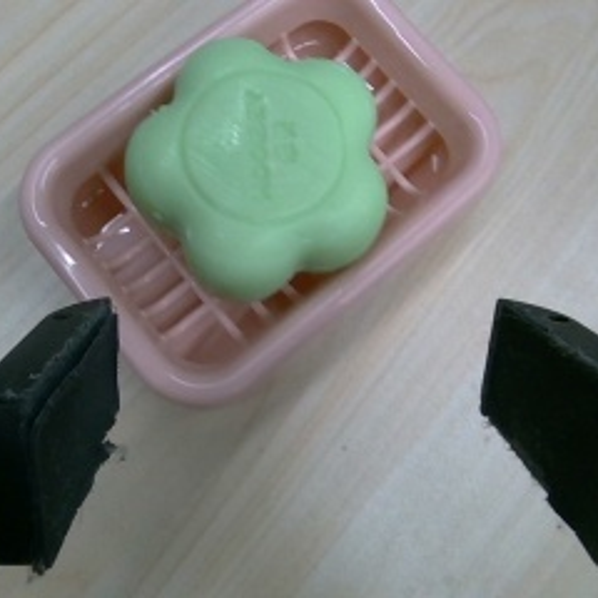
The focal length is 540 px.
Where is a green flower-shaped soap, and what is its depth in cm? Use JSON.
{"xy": [252, 173], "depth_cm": 12.7}
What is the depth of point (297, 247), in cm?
12.7
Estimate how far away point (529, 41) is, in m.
0.193
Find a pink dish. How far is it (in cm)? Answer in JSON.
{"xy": [205, 342], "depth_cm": 15.6}
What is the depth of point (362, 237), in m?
0.130
